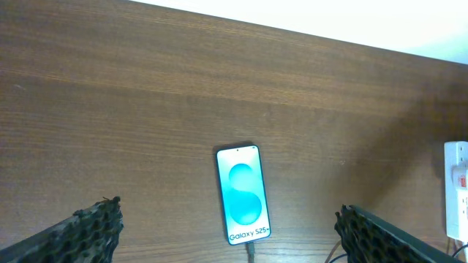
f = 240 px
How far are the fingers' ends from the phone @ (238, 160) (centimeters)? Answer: 30.3 cm
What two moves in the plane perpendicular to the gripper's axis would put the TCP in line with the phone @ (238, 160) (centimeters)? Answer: 0.6 cm to the right, then 14.5 cm down
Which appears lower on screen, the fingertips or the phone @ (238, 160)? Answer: the fingertips
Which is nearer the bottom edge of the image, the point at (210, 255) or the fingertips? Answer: the point at (210, 255)
